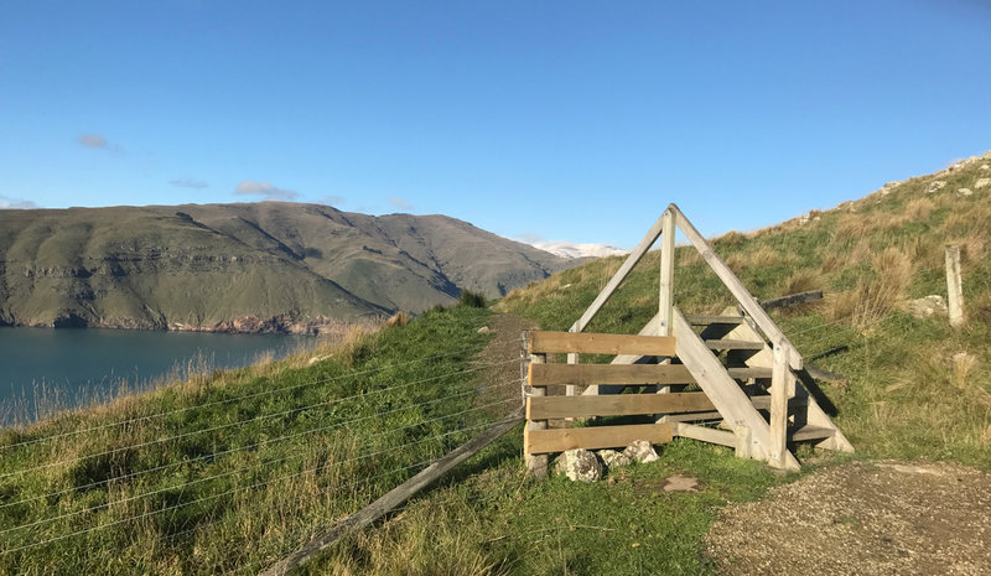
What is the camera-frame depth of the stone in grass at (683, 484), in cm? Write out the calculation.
Opposite edges: (663, 486), (697, 487)
Physical size across the view ≈ 34.6 cm
Apparent size = √((697 − 663)² + (487 − 486)²) = 34 px
Focal length ≈ 550 px
Distance from the camera = focal length × physical size / apparent size = 550 × 34.6 / 34 = 559.7 cm
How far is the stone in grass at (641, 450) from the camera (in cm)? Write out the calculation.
Opposite edges: (622, 452), (657, 452)
Physical size across the view ≈ 39.8 cm
Apparent size = 657 − 622 = 35 px
Distance from the camera = focal length × physical size / apparent size = 550 × 39.8 / 35 = 625.4 cm
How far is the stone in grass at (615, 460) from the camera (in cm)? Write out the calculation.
Opposite edges: (596, 453), (633, 462)
Physical size across the view ≈ 42.0 cm
Apparent size = √((633 − 596)² + (462 − 453)²) = 38 px
Distance from the camera = focal length × physical size / apparent size = 550 × 42.0 / 38 = 607.9 cm
